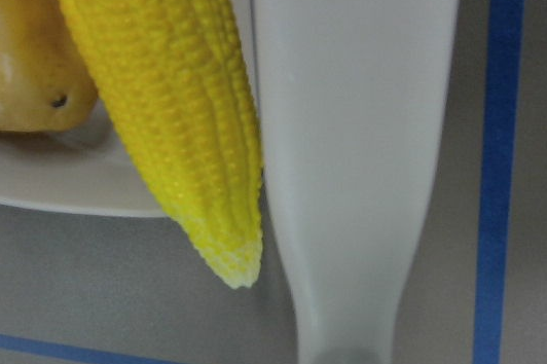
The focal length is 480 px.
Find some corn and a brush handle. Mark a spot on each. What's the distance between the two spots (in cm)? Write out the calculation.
Corn: pixel (161, 100), depth ≈ 12.2 cm
Brush handle: pixel (356, 141), depth ≈ 9.6 cm
Gap in the image plane ≈ 4.8 cm
Depth gap = 12.2 − 9.6 = 2.6 cm
Straight-line distance = √(gap in the image plane² + depth gap²) = √(4.8² + 2.6²) = 5.5 cm
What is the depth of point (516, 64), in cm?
15.5
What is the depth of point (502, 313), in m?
0.184
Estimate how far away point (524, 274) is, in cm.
17.7
